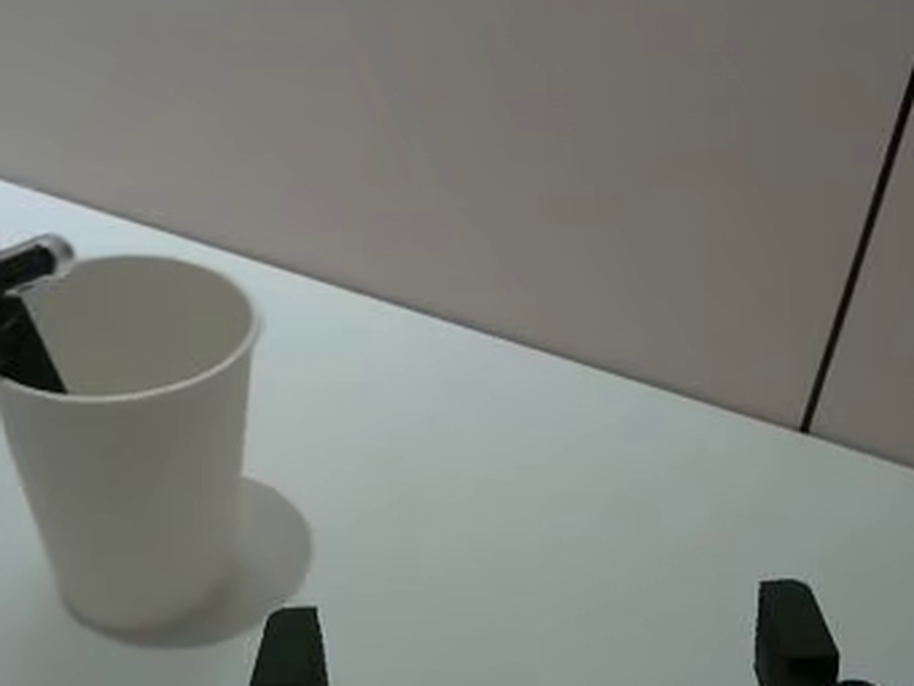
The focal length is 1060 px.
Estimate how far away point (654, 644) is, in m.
0.404
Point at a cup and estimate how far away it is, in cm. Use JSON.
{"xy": [130, 461], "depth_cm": 32.1}
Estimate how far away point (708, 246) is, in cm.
49.1
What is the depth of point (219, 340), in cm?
37.1
